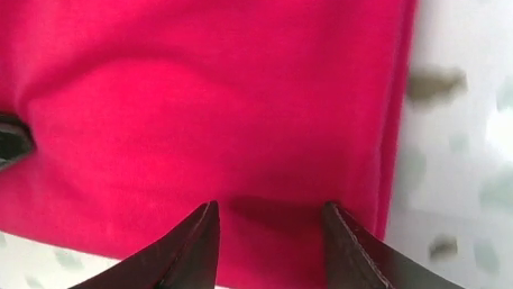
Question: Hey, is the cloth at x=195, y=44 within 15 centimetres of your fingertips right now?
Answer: yes

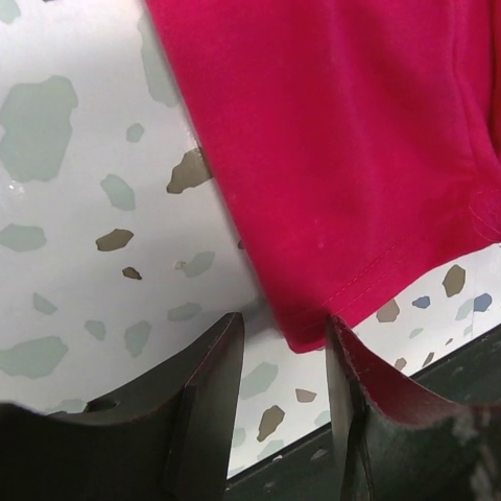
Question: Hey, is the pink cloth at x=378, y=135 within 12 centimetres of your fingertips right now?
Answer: yes

